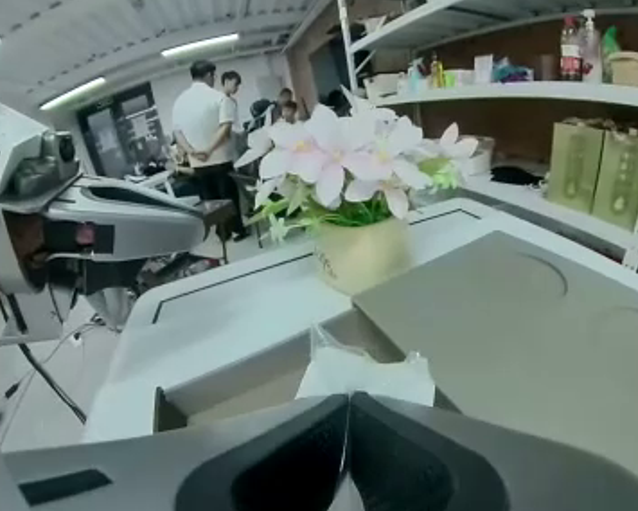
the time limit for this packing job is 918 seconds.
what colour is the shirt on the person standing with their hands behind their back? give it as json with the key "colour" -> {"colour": "white"}
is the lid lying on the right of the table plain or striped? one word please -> plain
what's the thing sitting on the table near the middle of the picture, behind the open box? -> it's a pot of artificial-looking flowers.
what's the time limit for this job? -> 918 seconds
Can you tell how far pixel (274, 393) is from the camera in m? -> 0.194 m.
